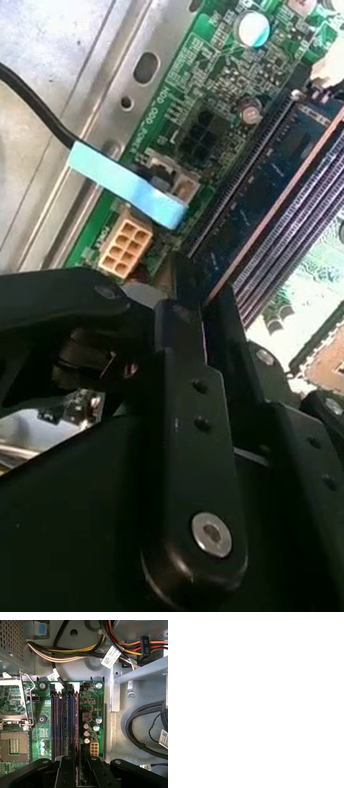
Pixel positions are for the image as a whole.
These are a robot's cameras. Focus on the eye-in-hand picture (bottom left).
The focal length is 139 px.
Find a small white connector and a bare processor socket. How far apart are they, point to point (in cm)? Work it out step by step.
Small white connector: pixel (94, 749), depth ≈ 16.8 cm
Bare processor socket: pixel (14, 746), depth ≈ 18.3 cm
Difference in the image plane ≈ 10.4 cm
Depth difference = 18.3 - 16.8 = 1.5 cm
Distance = √(difference in the image plane² + depth difference²) = √(10.4² + 1.5²) = 10.5 cm
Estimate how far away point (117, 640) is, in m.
0.140
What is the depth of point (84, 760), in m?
0.120
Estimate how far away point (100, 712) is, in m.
0.177
